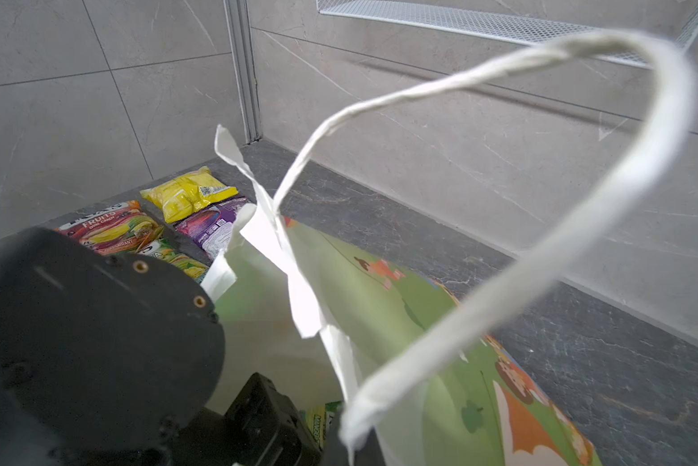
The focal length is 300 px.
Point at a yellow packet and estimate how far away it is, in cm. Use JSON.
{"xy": [190, 192], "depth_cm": 51.6}
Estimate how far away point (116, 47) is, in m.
0.557
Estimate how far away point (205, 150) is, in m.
0.773
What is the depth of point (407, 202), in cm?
63.9
